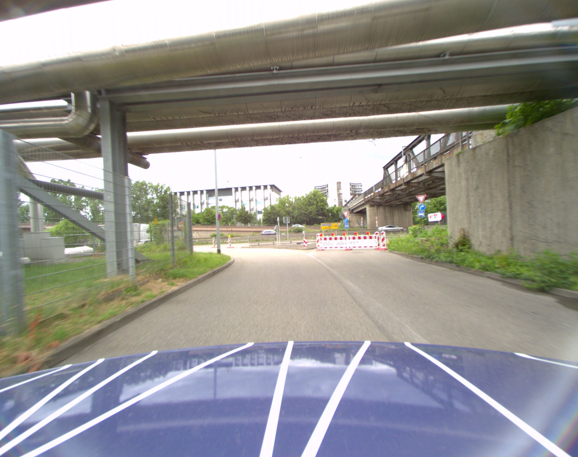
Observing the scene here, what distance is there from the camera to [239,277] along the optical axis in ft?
26.5

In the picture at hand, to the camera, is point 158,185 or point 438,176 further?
point 158,185

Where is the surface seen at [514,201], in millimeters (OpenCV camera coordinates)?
(6751, -809, 6733)

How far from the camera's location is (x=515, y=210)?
671cm

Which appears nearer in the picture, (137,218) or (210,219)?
(137,218)

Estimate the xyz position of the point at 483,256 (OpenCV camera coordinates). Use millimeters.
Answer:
(6871, 986, 7958)

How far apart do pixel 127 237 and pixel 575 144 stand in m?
11.4

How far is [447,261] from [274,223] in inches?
2405

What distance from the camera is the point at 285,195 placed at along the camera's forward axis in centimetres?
7456

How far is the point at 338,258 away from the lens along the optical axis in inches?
539

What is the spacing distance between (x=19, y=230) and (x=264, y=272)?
6.71m

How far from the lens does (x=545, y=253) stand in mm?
5961

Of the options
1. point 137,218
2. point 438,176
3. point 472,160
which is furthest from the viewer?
point 438,176

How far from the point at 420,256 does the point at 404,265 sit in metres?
0.94

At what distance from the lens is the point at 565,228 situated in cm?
549

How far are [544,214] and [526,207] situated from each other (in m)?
0.53

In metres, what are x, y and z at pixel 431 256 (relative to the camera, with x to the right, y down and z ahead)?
(6.24, 1.22, 9.88)

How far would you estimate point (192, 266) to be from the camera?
9095 mm

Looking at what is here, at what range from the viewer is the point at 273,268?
961cm

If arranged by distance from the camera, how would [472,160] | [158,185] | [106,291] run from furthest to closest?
[158,185] → [472,160] → [106,291]

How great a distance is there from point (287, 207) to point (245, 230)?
1986 cm

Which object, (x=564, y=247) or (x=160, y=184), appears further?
(x=160, y=184)

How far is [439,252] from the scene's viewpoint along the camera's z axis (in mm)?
10370
